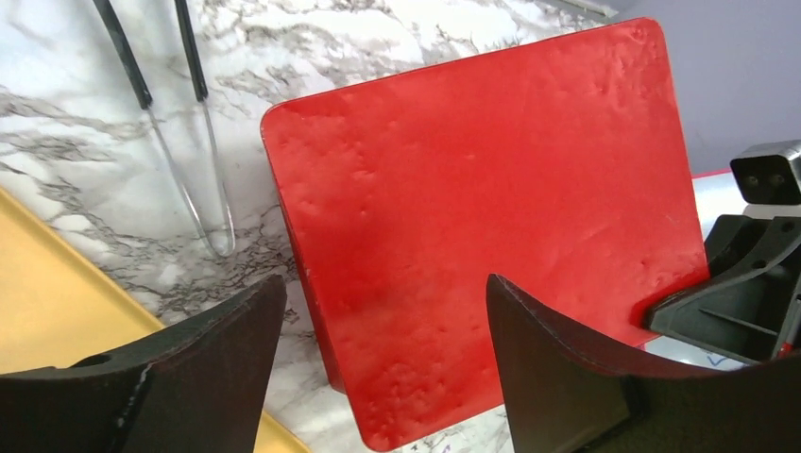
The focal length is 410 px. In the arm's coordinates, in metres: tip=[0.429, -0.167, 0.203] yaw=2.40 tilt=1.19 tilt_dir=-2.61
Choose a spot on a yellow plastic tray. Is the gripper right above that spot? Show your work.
Yellow plastic tray: at (71, 316)
Where the gripper would land: (240, 301)
Offset right in the picture ≈ -0.095 m
Offset up in the picture ≈ -0.011 m
Picture right, in the arm's axes = (cos(yaw), sin(yaw)) = (cos(2.40), sin(2.40)) = (-0.737, 0.675)
Picture up, in the arm's axes = (-sin(yaw), cos(yaw)) = (-0.675, -0.737)
Move = offset right × picture right + offset up × picture up = -0.095 × (-0.737, 0.675) + (-0.011) × (-0.675, -0.737) = (0.077, -0.056) m
Goal = tip + move = (0.429, -0.167) + (0.077, -0.056) = (0.506, -0.223) m
Length of the move = √(0.077² + (-0.056)²) = 0.095 m
Lined up (within 0.02 m)? 0.095 ≥ 0.02, so no
